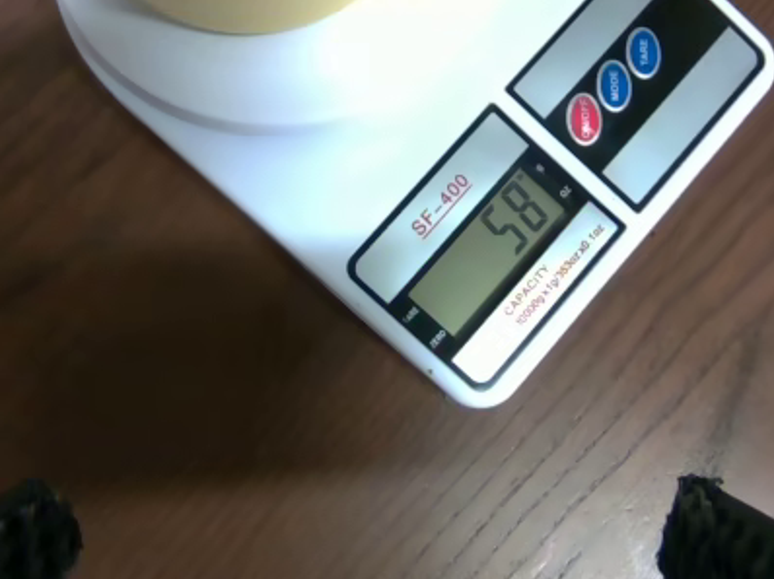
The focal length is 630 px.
the display grasp width:
1.9 centimeters.
the scale seen at (x=457, y=136)–the display seen at (x=522, y=212) distance:
2.9 centimeters.
true length of the display:
5.2 centimeters.
